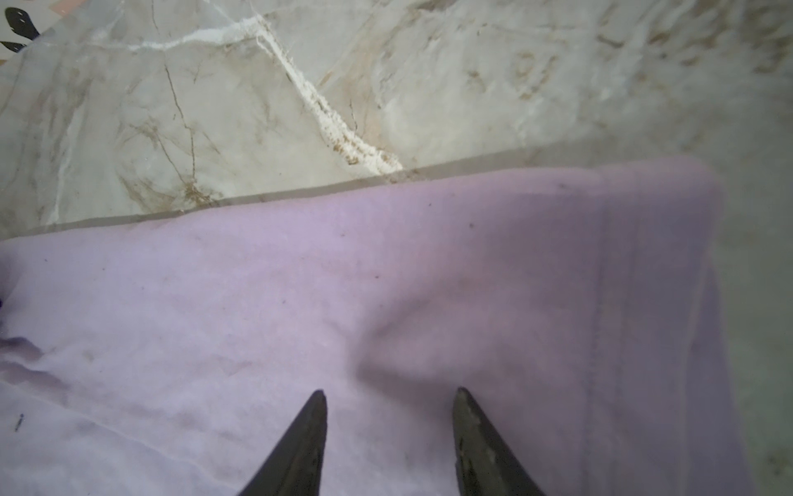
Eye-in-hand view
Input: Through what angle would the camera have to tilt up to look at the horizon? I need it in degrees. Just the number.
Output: 68
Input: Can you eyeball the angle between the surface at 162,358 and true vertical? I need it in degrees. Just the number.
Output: 89
